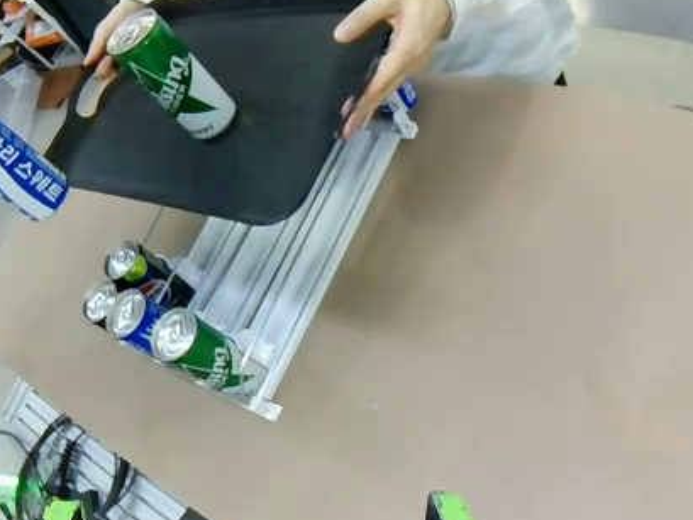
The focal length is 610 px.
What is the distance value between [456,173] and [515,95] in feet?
0.41

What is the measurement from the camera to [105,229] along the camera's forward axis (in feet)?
2.94

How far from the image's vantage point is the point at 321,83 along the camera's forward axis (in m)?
0.54

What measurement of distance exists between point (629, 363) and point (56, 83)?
3564 mm

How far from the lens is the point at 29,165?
471 millimetres

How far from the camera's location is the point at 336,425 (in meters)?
0.59

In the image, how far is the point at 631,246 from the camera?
1.817ft

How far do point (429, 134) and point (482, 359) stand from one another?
0.28 meters

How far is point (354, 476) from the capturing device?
556 millimetres

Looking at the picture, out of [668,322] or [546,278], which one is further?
[546,278]

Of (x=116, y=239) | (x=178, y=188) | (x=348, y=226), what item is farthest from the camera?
(x=116, y=239)

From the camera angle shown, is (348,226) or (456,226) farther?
(348,226)

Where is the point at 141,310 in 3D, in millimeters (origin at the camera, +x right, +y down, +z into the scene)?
(-197, 48, 573)

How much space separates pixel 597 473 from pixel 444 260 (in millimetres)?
261

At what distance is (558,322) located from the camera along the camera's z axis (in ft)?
1.81

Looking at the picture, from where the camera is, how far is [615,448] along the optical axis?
0.48m

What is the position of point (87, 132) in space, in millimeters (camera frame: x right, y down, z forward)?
(-306, -158, 686)

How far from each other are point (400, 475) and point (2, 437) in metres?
0.77

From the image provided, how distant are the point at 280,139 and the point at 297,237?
208 millimetres

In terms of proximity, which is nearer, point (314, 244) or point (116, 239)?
point (314, 244)

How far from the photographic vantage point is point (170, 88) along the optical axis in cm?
51.5

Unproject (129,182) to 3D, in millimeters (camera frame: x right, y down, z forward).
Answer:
(-214, -80, 586)

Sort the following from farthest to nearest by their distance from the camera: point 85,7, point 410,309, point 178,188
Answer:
point 85,7, point 410,309, point 178,188
